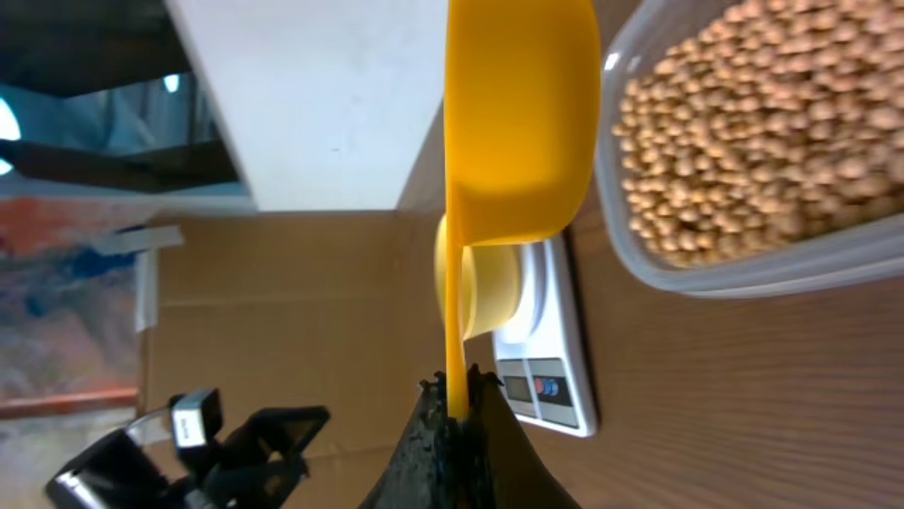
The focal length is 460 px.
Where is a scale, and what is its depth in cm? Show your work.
Position in the image: (541, 368)
Edge pixels: (521, 254), (553, 428)
Span in pixels = √((553 − 521)² + (428 − 254)²) = 177 px
Real span ≈ 15.2 cm
Depth = focal length × real span / span in pixels = 460 × 15.2 / 177 = 39.5 cm
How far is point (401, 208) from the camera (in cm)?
113.2
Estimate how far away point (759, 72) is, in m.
0.16
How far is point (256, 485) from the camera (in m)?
0.38
